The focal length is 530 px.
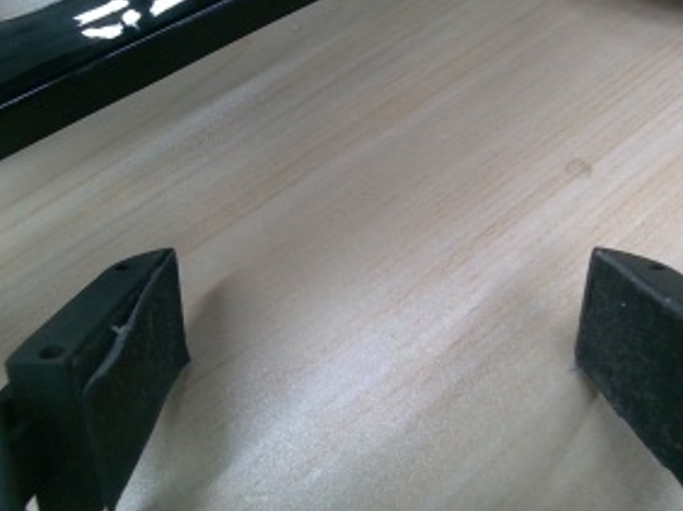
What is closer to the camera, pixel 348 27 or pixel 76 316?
pixel 76 316

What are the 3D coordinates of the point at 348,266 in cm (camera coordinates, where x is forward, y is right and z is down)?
(11.3, 0.1, 0.2)

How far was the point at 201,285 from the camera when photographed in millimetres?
110

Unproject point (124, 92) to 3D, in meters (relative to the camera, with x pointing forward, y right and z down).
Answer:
(0.134, -0.056, -0.042)

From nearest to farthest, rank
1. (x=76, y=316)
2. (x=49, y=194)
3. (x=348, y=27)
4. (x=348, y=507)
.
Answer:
(x=76, y=316) < (x=348, y=507) < (x=49, y=194) < (x=348, y=27)

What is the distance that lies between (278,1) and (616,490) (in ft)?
0.468

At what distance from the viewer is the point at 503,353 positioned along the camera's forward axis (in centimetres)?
10.5

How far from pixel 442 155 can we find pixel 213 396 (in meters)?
0.076

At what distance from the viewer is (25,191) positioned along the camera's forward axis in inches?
4.74

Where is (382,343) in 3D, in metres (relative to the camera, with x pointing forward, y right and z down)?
(0.105, 0.008, 0.018)

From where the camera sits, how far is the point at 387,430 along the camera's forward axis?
98 millimetres

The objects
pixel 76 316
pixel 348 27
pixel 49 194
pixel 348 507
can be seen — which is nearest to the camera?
pixel 76 316

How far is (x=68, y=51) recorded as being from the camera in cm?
12.5

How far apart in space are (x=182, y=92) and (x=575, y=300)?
10.8 centimetres

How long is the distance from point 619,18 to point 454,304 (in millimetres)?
107

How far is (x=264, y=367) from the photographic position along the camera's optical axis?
103 millimetres

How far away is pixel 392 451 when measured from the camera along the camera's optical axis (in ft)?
0.315

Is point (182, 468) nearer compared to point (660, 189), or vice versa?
point (182, 468)

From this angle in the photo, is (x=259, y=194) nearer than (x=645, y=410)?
No

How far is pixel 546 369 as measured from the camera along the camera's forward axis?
104mm

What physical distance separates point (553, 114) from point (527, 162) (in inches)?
0.73

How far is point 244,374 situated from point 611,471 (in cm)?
6.9

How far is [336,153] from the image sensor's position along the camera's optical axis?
127 mm
